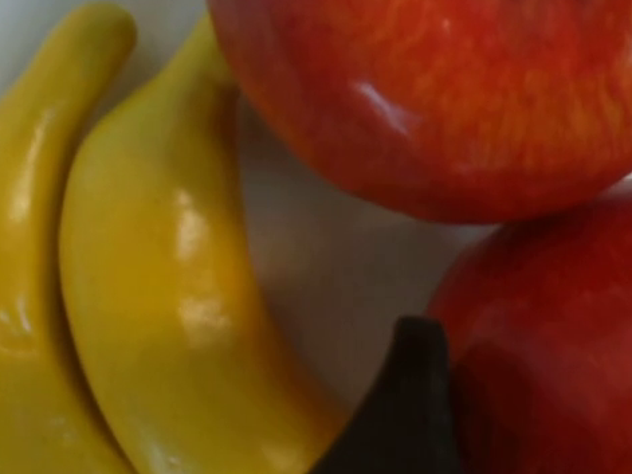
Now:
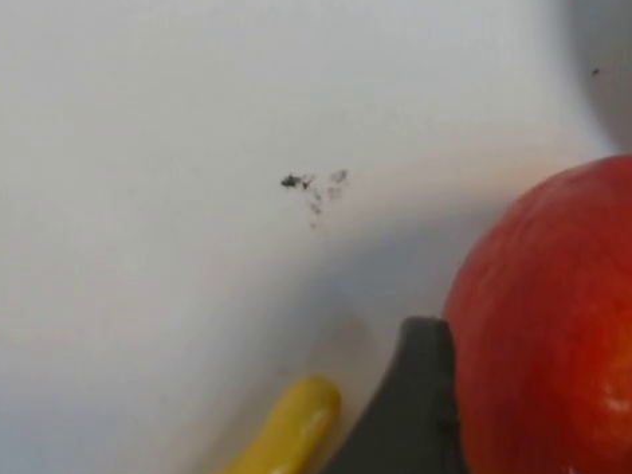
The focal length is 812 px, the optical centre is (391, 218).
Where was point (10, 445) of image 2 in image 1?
out of view
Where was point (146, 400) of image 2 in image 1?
out of view
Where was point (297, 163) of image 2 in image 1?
out of view
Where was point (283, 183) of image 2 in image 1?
out of view
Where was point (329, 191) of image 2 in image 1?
out of view
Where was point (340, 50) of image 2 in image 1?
out of view
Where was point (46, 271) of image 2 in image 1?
out of view
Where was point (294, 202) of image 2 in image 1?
out of view
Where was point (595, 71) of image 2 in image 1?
out of view
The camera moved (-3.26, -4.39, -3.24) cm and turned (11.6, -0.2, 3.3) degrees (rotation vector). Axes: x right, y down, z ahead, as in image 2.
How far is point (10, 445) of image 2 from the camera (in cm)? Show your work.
In image 1: out of view, so can't triangulate
Estimated depth ≈ 20.9 cm
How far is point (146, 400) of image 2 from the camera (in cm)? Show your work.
In image 1: out of view, so can't triangulate
Estimated depth ≈ 20.8 cm
